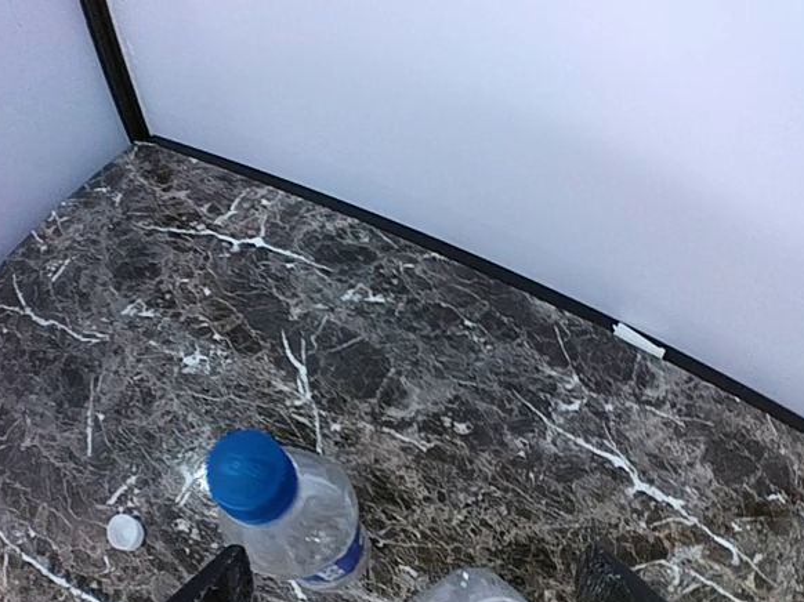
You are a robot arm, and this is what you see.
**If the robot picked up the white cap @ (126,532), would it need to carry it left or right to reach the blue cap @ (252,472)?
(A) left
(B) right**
B

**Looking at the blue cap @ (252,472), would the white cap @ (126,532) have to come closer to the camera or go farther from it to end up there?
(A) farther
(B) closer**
B

